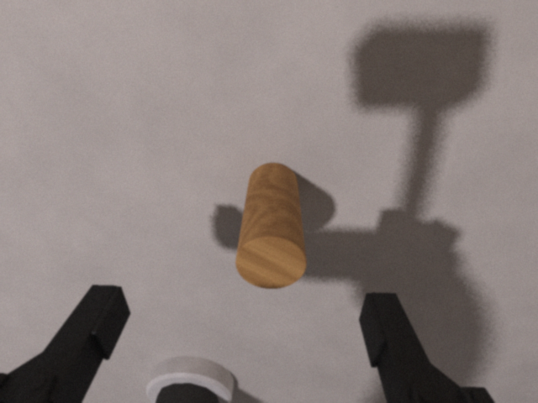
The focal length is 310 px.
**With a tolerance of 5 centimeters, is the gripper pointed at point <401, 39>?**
No

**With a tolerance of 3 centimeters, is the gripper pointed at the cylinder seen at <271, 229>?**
Yes

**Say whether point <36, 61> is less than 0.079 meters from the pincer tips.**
No

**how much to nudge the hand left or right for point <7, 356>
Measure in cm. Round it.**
Left: 27 centimeters

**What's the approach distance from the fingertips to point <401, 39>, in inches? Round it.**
4 inches

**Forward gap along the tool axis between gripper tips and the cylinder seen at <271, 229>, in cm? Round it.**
3 centimeters

